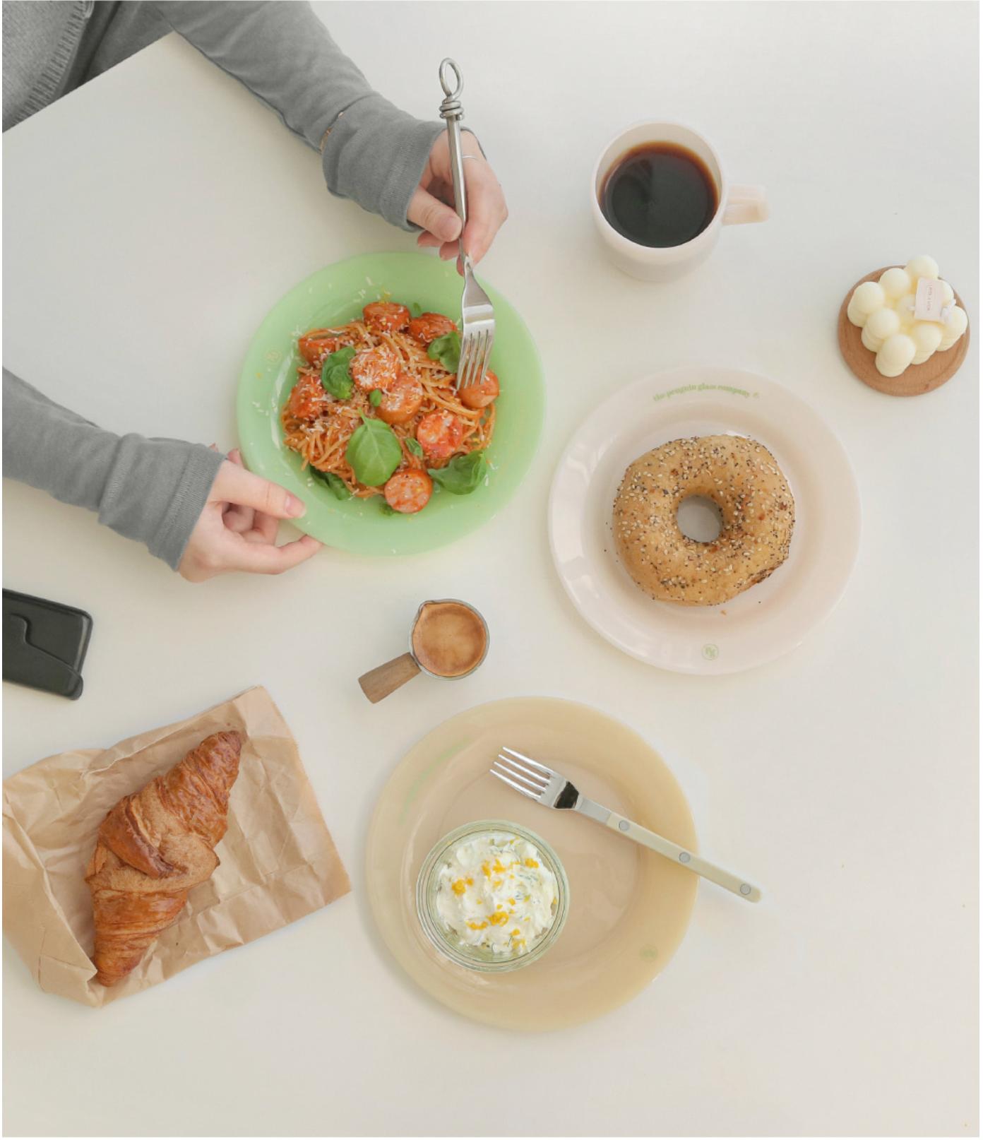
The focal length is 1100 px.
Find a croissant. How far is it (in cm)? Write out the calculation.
Position in the image: (159, 853)
Edge pixels: (97, 980), (224, 732)
Size in the image = √((224 − 97)² + (980 − 732)²) = 279 px
True size ≈ 17.0 cm
Depth = focal length × true size / size in the image = 1100 × 17.0 / 279 = 67.0 cm
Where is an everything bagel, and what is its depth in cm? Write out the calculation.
Position in the image: (737, 504)
Edge pixels: (621, 556), (784, 481)
Size in the image = √((784 − 621)² + (556 − 481)²) = 179 px
True size ≈ 11.3 cm
Depth = focal length × true size / size in the image = 1100 × 11.3 / 179 = 69.4 cm
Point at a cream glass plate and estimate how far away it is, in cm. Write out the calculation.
Position in the image: (590, 855)
Edge pixels: (439, 725), (638, 989)
Size in the image = √((638 − 439)² + (989 − 725)²) = 331 px
True size ≈ 20.9 cm
Depth = focal length × true size / size in the image = 1100 × 20.9 / 331 = 69.5 cm
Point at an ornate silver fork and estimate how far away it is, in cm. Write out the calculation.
Position in the image: (473, 291)
Edge pixels: (448, 58), (478, 382)
Size in the image = √((478 − 448)² + (382 − 58)²) = 325 px
True size ≈ 20.2 cm
Depth = focal length × true size / size in the image = 1100 × 20.2 / 325 = 68.4 cm
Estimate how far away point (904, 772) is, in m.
0.707
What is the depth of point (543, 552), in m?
0.727
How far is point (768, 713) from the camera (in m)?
0.713
